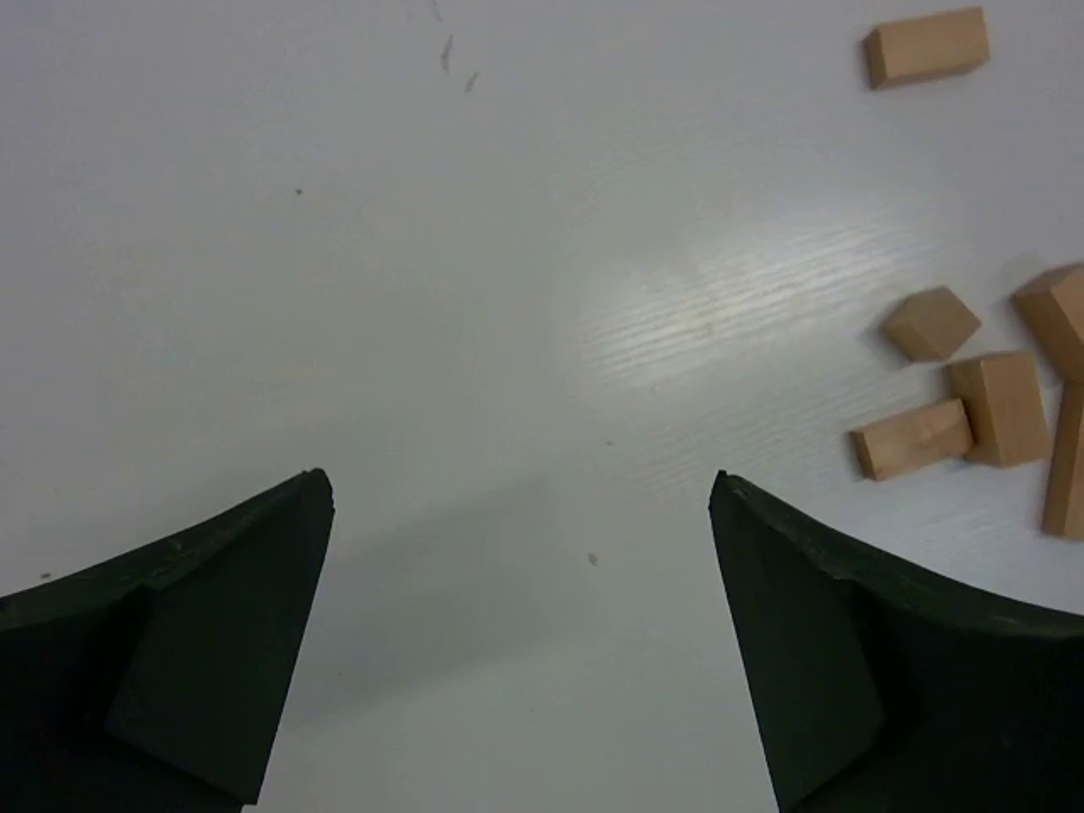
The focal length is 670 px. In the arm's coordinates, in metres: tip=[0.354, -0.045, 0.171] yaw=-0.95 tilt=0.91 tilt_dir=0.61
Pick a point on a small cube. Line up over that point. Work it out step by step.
Small cube: pixel (1047, 304)
Going straight down, the gripper lands at: (530, 462)
Gap right in the image ≈ 0.241 m
Gap up in the image ≈ 0.070 m
Image right, in the arm's axes = (cos(yaw), sin(yaw)) = (cos(-0.95), sin(-0.95)) = (0.582, -0.813)
Image up, in the arm's axes = (-sin(yaw), cos(yaw)) = (0.813, 0.582)
Move = gap right × image right + gap up × image up = 0.241 × (0.582, -0.813) + 0.070 × (0.813, 0.582) = (0.197, -0.155) m
Target = tip + move = (0.354, -0.045) + (0.197, -0.155) = (0.551, -0.200) m
Length of the move = √(0.197² + (-0.155)²) = 0.251 m
Lined up already (within 0.02 m)? 0.251 ≥ 0.02, so no
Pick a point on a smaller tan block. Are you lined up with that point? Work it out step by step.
Smaller tan block: pixel (995, 385)
Going straight down, the gripper lands at: (530, 462)
Gap right in the image ≈ 0.209 m
Gap up in the image ≈ 0.033 m
Image right, in the arm's axes = (cos(yaw), sin(yaw)) = (cos(-0.95), sin(-0.95)) = (0.582, -0.813)
Image up, in the arm's axes = (-sin(yaw), cos(yaw)) = (0.813, 0.582)
Move = gap right × image right + gap up × image up = 0.209 × (0.582, -0.813) + 0.033 × (0.813, 0.582) = (0.148, -0.151) m
Target = tip + move = (0.354, -0.045) + (0.148, -0.151) = (0.502, -0.196) m
Length of the move = √(0.148² + (-0.151)²) = 0.211 m
Lined up (within 0.02 m)? 0.211 ≥ 0.02, so no
